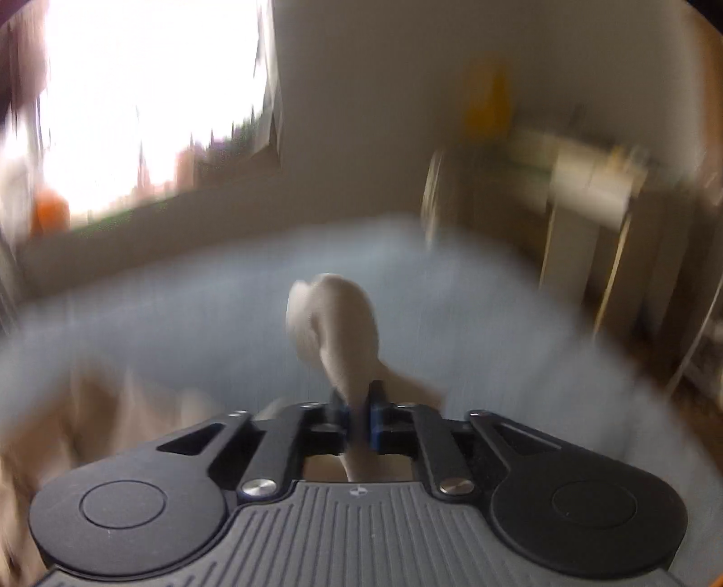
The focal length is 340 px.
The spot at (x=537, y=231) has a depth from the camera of 98.8 centimetres.
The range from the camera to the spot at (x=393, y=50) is 95.4 centimetres.
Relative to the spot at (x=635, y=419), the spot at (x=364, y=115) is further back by 80.5 centimetres.
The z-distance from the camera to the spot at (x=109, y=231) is 104.5 centimetres.
